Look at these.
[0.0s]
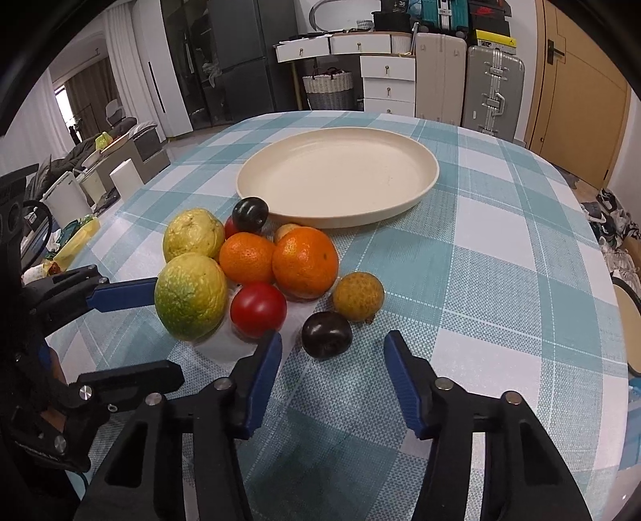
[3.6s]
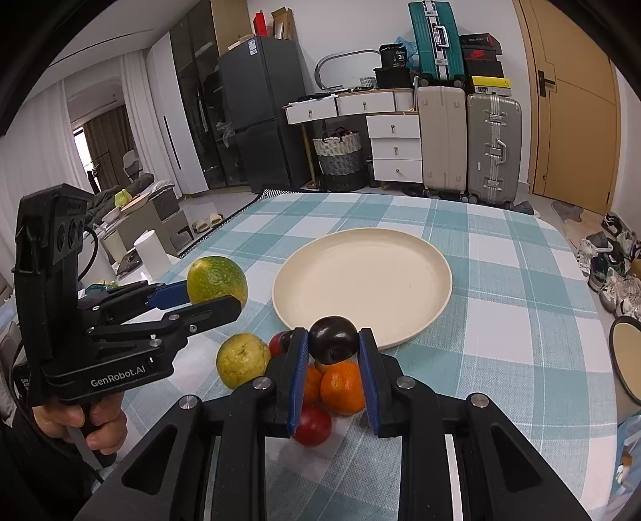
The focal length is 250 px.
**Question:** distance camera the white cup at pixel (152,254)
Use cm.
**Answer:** ~56.8 cm

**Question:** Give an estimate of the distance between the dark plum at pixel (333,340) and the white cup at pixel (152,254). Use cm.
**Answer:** ~69.5 cm

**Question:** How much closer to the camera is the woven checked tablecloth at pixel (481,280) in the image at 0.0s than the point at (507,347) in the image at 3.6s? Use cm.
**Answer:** 3.9 cm

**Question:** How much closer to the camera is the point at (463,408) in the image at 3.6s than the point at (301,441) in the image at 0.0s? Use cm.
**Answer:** 4.2 cm

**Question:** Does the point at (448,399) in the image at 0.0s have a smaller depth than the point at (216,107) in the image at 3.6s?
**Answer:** yes

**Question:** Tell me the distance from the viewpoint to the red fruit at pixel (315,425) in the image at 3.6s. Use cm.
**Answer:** ~15.5 cm

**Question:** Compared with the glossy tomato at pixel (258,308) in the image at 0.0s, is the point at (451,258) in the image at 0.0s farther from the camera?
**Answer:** yes

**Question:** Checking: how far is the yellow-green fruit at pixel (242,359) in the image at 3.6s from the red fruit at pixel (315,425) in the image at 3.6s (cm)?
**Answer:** ~8.2 cm

